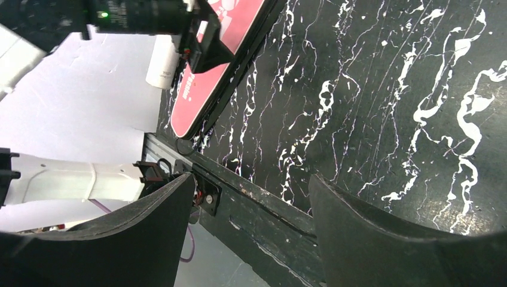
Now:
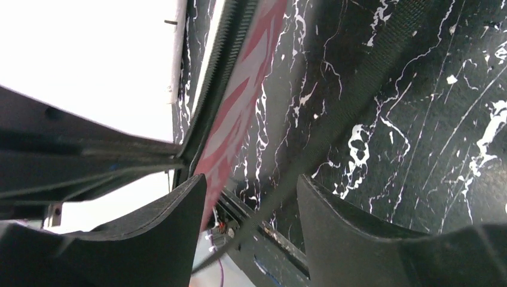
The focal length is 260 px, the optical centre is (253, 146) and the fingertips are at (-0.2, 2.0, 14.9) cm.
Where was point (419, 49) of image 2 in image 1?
[366, 26]
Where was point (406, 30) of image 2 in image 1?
[358, 16]
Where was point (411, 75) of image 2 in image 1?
[361, 43]
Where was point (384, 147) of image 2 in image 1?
[343, 93]
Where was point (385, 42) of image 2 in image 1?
[346, 24]
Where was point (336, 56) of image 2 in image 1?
[314, 36]
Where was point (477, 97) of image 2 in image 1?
[397, 52]
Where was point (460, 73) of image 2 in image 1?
[388, 39]
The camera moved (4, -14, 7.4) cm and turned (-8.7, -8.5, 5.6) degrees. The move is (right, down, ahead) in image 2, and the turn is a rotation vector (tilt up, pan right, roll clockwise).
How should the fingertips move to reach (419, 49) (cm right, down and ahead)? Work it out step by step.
Match in image 1: (366, 26)
Lens distortion: small
Corrected for the turn = (366, 26) rotated by (8.7, 8.5, -5.6) degrees = (412, -54)
Disparity in y = -54 - 49 = -103 px
Pixels from centre = -54 - 146 = -200 px
Depth = (focal length * move down - pixels from centre * move ahead) / disparity = (260 * (-14) - (-200) * 7.4) / (-103) = (-3640 - (-1480)) / (-103) = -2160 / (-103) = 21.0 cm
Right of the camera ≈ 13.6 cm
Down from the camera ≈ -8.0 cm
Offset = (right, down, depth) - fingertips = (13.6, -8.0, 21.0) - (-0.2, 2.0, 14.9) = (13.8, -10.0, 6.1) cm
Would the fingertips close on that exact spot? no
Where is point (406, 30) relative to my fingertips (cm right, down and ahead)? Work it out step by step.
Match in image 1: (358, 16)
Lens distortion: small
Corrected for the turn = (358, 16) rotated by (8.7, 8.5, -5.6) degrees = (402, -65)
Disparity in y = -65 - 30 = -95 px
Pixels from centre = -65 - 146 = -211 px
Depth = (focal length * move down - pixels from centre * move ahead) / disparity = (260 * (-14) - (-211) * 7.4) / (-95) = (-3640 - (-1561.4)) / (-95) = -2078.6 / (-95) = 21.9 cm
Right of the camera ≈ 13.1 cm
Down from the camera ≈ -9.9 cm
Offset = (right, down, depth) - fingertips = (13.1, -9.9, 21.9) - (-0.2, 2.0, 14.9) = (13.3, -11.9, 7.0) cm
Would the fingertips close on that exact spot? no
